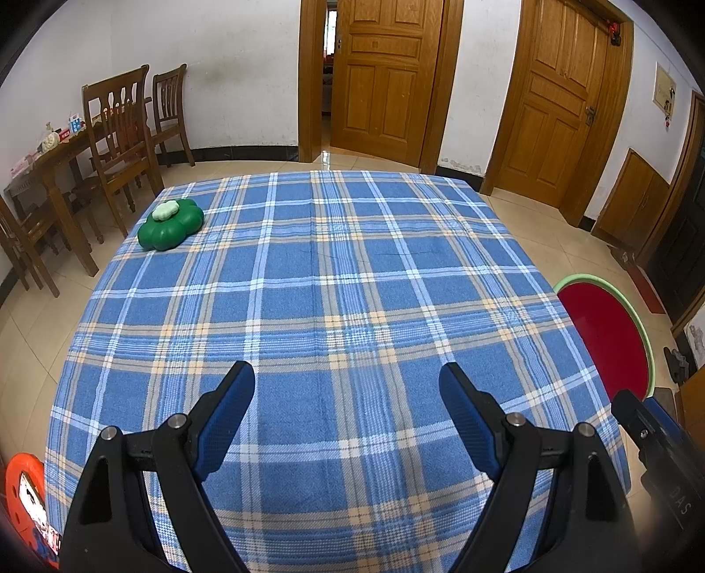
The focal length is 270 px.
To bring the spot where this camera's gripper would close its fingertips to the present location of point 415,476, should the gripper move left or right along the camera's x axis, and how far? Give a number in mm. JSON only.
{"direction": "right", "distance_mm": 43}

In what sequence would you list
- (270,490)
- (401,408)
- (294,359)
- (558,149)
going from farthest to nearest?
(558,149) > (294,359) > (401,408) > (270,490)

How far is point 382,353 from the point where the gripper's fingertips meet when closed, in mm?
79

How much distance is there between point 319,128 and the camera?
178.1 cm

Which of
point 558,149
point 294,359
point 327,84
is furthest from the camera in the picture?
point 327,84

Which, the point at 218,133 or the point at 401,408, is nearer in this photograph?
the point at 401,408

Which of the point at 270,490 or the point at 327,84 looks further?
the point at 327,84

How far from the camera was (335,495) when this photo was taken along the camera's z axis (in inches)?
5.20

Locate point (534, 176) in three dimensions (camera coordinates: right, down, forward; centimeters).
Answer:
(149.5, -92.7, 167.4)

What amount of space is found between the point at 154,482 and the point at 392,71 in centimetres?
218.3

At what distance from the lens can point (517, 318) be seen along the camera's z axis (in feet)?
0.760

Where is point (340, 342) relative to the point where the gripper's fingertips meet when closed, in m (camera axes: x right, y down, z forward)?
(-0.007, 0.005, 0.079)

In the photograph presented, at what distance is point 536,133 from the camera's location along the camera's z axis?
1.414 metres

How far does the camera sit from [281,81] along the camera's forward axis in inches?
53.72

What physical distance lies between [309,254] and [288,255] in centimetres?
2.1

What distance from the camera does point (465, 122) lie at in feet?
4.494

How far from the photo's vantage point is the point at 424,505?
127 mm

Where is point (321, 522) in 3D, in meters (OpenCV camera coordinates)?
(-0.017, 0.139, 0.119)

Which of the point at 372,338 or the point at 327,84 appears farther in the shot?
the point at 327,84

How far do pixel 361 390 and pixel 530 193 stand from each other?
2.361 metres

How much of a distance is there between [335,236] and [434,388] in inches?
7.63

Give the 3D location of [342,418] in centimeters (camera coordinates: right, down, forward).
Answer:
(-0.5, 8.5, 16.9)

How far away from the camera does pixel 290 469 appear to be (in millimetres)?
142

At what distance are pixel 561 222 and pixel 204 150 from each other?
296.6cm

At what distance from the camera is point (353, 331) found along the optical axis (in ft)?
0.713

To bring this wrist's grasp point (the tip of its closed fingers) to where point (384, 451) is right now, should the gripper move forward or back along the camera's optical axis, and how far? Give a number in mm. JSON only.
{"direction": "forward", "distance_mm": 23}

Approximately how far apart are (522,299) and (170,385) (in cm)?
34.2
